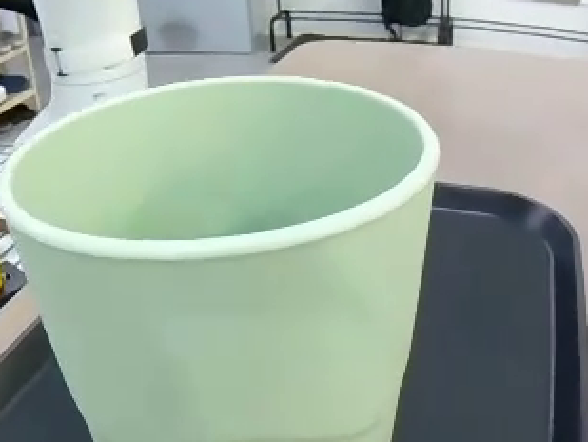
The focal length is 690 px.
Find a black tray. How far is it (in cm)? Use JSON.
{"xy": [493, 399], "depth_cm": 28.8}
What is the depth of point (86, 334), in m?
0.118
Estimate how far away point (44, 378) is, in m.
0.327
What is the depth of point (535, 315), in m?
0.333
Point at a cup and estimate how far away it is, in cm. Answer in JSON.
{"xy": [185, 212], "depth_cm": 18.3}
